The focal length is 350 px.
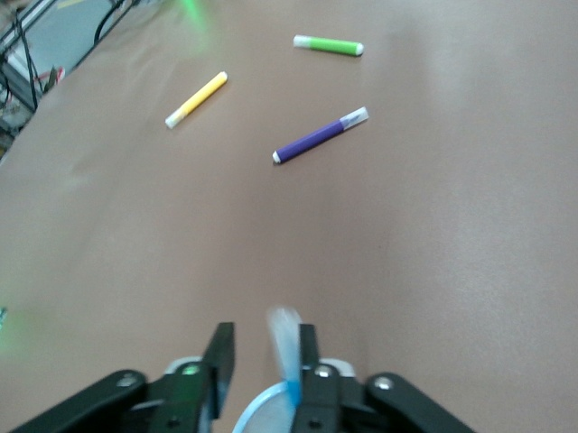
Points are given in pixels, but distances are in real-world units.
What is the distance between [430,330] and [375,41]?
0.44 m

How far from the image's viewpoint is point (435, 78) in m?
0.45

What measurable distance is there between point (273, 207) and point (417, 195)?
0.530 feet

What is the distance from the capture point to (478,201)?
1.114 ft

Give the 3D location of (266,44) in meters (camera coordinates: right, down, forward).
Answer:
(-0.044, -0.311, 0.624)

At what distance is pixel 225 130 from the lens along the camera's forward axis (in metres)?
0.52

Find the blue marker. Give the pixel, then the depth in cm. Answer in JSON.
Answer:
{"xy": [287, 347], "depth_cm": 21.9}

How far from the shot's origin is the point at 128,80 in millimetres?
715

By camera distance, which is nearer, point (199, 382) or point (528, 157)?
point (199, 382)

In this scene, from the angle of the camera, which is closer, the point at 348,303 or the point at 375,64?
the point at 348,303

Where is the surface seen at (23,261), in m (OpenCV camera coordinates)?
(-0.388, 0.063, 0.502)

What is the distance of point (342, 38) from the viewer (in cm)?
56.2

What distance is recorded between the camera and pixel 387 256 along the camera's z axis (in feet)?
1.11

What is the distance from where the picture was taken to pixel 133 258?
439mm

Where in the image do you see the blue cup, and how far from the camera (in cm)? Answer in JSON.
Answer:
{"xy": [265, 409], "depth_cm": 21.3}

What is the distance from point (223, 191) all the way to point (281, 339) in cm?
26.2

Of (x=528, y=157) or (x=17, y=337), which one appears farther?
(x=17, y=337)

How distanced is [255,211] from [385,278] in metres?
0.17

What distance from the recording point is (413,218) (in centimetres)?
35.1
